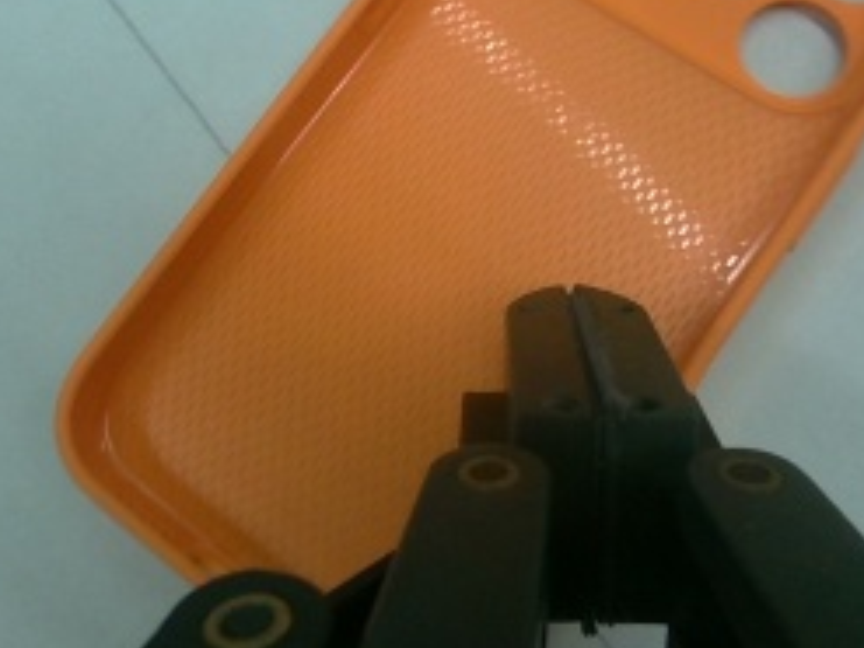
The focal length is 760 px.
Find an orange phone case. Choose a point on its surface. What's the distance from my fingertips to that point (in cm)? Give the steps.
Where the fingertips would meet: pixel (558, 359), depth ≈ 11.2 cm
Orange phone case: pixel (522, 134), depth ≈ 12.2 cm
Forward = object depth - fingertip depth = 12.2 - 11.2 = 1.0 cm
Right of the fingertips ≈ -0.5 cm
Down from the fingertips ≈ -3.5 cm
Total distance = √(forward² + right² + down²) = √(1.0² + (-0.5)² + (-3.5)²) = 3.7 cm
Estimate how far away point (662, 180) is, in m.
0.120
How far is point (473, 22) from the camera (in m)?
0.126
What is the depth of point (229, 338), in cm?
12.0
